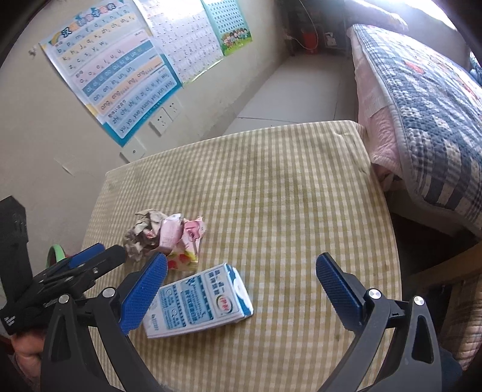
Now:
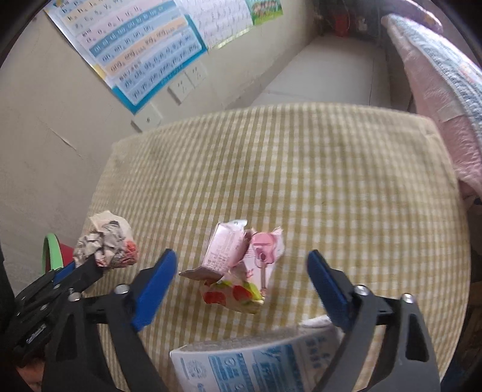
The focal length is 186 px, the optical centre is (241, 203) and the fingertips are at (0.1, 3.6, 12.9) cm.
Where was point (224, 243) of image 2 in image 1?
[169, 230]
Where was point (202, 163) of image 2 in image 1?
[167, 182]
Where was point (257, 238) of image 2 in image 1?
[187, 224]
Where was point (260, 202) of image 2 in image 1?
[198, 202]
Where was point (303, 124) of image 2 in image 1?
[232, 148]
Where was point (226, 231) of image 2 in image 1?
[169, 222]
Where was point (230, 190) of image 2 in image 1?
[182, 197]
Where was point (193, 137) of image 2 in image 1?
[163, 165]
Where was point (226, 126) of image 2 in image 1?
[183, 155]
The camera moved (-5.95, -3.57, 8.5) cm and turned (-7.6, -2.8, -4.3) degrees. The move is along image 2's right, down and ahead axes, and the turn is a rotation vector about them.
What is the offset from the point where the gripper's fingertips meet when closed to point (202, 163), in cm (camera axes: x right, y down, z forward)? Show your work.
Match in image 1: (167, 182)
Lens distortion: too large to triangulate
Estimated depth ~ 19.8 cm
Right of the camera ~ -4.3 cm
Down from the camera ~ -4.4 cm
Offset = (right, down, depth) - fingertips = (-4.3, -4.4, 19.8) - (0.1, 3.6, 12.9) = (-4.4, -8.0, 6.9) cm
Between the fingers? no
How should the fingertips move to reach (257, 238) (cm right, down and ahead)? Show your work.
Match in image 1: (187, 224)
Lens distortion: small
Without the rotation = (187, 224) rotated by (7.6, 2.8, 4.3) degrees = (196, 195)
Parallax in x = 196 - 257 = -61 px
Pixels from centre = 196 - 241 = -45 px
Depth = (focal length * move right - pixels from centre * move ahead) / parallax = (186 * (-5.95) - (-45) * 8.5) / (-61) = (-1106.7 - (-382.5)) / (-61) = -724.2 / (-61) = 11.9 cm
Right of the camera = (x - centre x) * depth / focal length = (257 - 241) * 11.9 / 186 = 1.0 cm
Down from the camera = (y - centre y) * depth / focal length = (238 - 203) * 11.9 / 186 = 2.2 cm
Offset = (right, down, depth) - fingertips = (1.0, 2.2, 11.9) - (0.1, 3.6, 12.9) = (0.9, -1.4, -1.0) cm
Between the fingers? maybe
